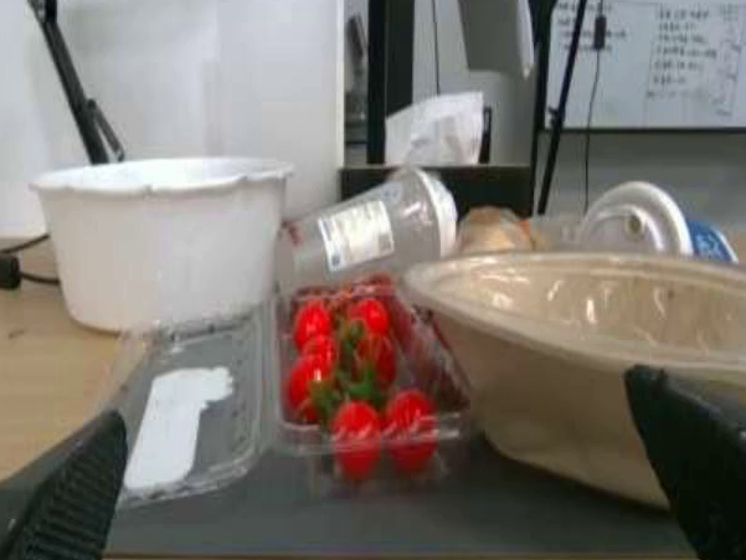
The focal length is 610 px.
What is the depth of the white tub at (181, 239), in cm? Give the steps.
True size ≈ 17.3 cm
Opposite edges: (56, 255), (276, 228)
Apparent size = √((276 − 56)² + (255 − 228)²) = 222 px
Distance from the camera = focal length × true size ÷ apparent size = 610 × 17.3 ÷ 222 = 47.5 cm
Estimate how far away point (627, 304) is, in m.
0.321
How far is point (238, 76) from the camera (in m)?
0.740
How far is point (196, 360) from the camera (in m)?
0.402
